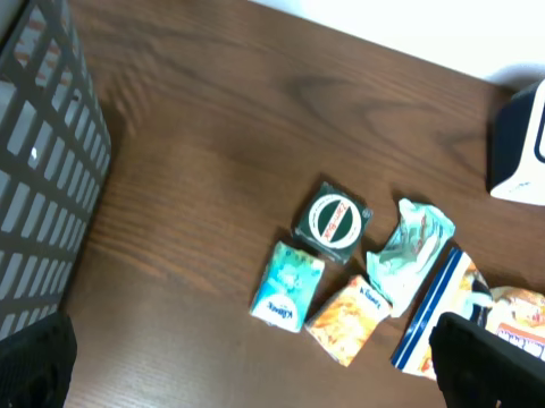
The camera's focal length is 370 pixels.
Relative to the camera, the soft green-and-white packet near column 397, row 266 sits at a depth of 35.9 centimeters.
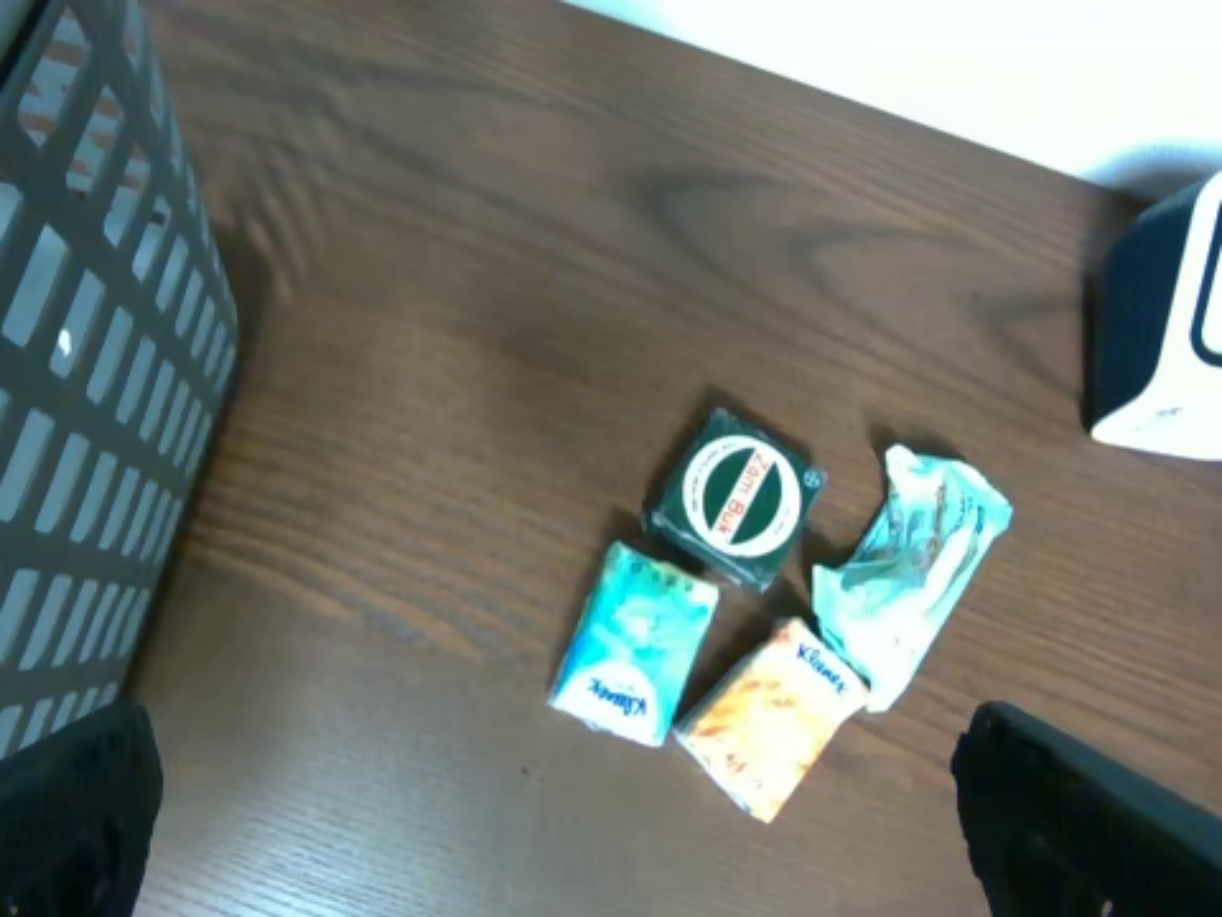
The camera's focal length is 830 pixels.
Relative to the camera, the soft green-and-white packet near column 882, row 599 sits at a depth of 36.2 centimeters.
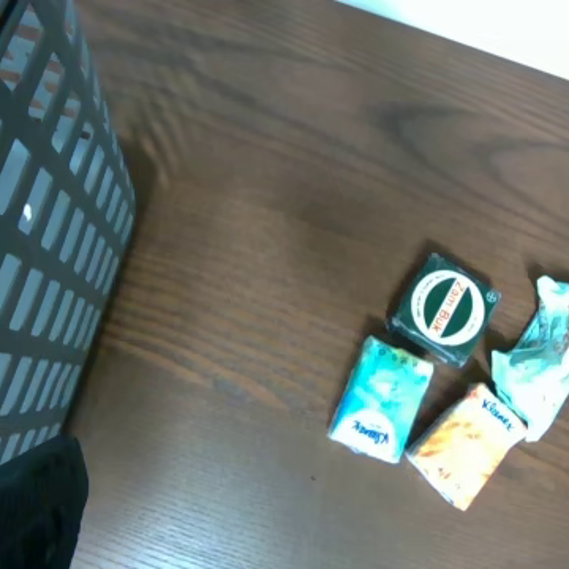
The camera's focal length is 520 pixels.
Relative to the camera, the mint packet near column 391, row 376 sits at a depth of 35.8 centimeters.
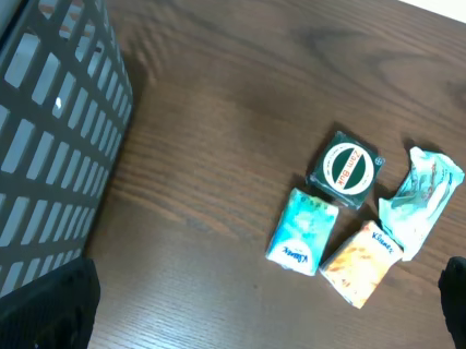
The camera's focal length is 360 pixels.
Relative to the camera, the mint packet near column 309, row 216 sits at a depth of 35.8 centimeters.
